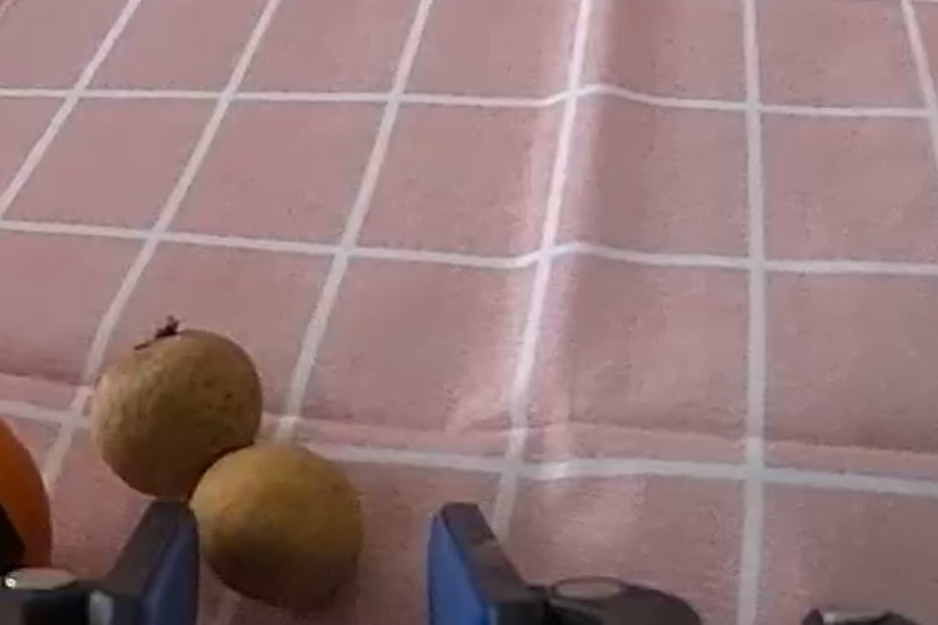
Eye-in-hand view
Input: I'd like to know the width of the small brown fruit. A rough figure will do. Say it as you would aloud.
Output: twenty-six millimetres
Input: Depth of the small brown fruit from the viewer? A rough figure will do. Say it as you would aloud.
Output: one hundred sixty-six millimetres
